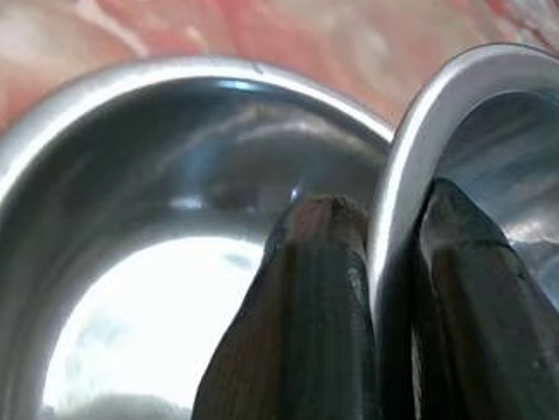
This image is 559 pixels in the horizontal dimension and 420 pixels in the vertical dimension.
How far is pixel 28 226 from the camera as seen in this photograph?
134 mm

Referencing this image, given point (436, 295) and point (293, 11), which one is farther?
point (293, 11)

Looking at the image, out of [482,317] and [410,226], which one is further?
[410,226]

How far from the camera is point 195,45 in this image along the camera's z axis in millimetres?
249

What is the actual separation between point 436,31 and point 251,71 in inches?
9.01

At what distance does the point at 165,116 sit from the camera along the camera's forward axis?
0.546 ft

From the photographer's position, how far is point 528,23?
1.592ft

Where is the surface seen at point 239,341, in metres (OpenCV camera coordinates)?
(-0.004, 0.013, 0.069)

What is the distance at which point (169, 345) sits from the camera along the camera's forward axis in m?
0.17

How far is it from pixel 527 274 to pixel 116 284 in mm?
116

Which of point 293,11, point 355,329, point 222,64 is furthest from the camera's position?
point 293,11

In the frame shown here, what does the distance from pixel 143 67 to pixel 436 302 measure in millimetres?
111

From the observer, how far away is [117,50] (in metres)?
0.23

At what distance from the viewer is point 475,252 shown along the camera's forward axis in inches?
2.93

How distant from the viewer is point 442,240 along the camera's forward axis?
0.257ft

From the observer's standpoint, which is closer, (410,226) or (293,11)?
(410,226)

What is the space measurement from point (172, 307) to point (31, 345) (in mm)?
39

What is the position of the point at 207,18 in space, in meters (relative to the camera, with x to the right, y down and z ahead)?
(-0.027, -0.073, 0.262)

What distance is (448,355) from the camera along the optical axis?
6.6 cm

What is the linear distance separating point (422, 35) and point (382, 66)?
57 millimetres

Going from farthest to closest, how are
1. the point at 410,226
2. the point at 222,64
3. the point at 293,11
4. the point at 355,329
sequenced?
the point at 293,11
the point at 222,64
the point at 410,226
the point at 355,329

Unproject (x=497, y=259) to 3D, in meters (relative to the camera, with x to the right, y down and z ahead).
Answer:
(0.024, 0.005, 0.074)
